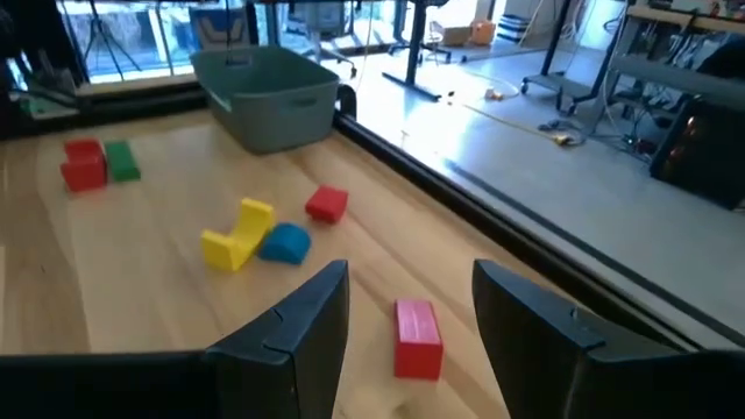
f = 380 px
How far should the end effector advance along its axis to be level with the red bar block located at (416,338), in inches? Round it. 4
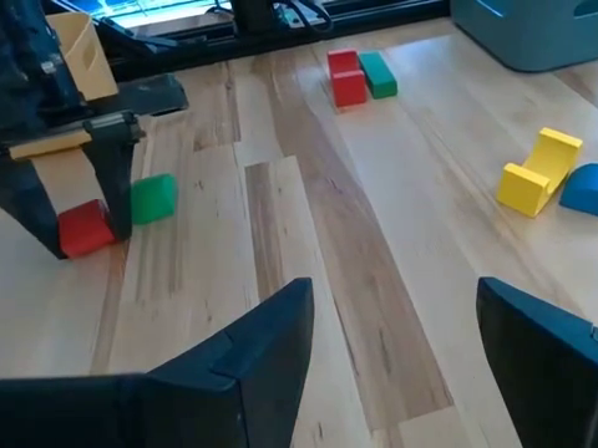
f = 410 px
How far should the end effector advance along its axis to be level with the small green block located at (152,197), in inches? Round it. 8
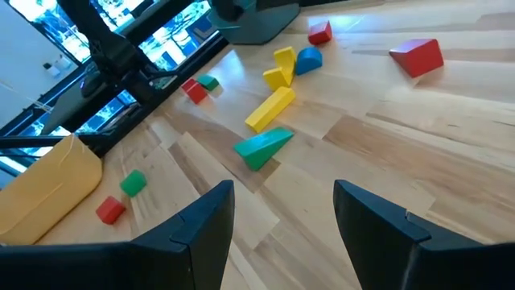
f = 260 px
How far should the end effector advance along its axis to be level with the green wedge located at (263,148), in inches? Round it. 7
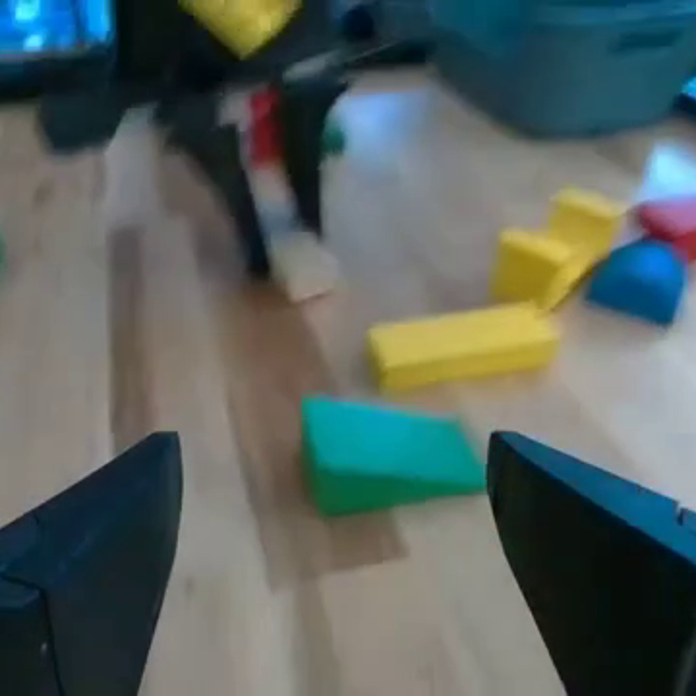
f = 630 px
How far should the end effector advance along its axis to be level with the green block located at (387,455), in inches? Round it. 3
